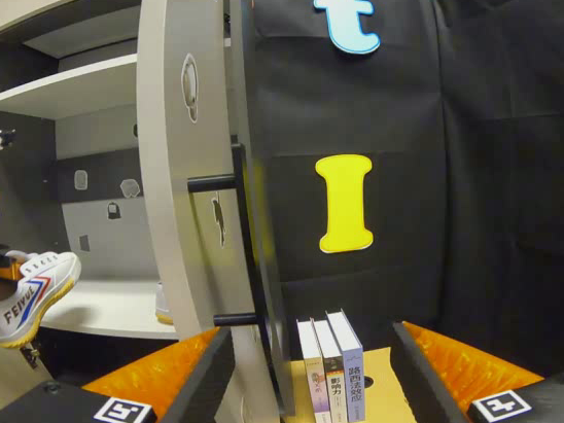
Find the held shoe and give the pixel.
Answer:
(31, 298)

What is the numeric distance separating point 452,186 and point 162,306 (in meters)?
0.89

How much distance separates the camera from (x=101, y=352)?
631mm

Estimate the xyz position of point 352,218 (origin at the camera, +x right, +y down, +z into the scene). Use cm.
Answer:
(20.6, 2.6, 94.9)

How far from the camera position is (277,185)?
0.92 metres

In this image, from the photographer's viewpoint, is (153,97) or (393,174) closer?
(153,97)

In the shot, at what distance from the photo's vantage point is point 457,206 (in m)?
0.92

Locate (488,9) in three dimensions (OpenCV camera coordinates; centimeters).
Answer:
(57.0, -62.8, 61.6)

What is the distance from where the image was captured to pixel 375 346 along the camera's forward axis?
1.04 meters

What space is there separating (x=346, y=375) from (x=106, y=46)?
0.94 metres

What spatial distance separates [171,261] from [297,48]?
35.72 inches

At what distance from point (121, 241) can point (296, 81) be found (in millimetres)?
676

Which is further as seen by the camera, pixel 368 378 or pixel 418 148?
pixel 418 148

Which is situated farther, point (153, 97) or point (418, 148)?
point (418, 148)

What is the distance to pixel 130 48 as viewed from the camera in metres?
0.62

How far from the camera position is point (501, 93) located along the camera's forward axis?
2.201ft

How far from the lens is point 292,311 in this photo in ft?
3.25

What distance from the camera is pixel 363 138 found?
910 mm

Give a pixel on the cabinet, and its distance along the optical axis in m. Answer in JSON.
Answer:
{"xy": [78, 93], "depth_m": 0.480}
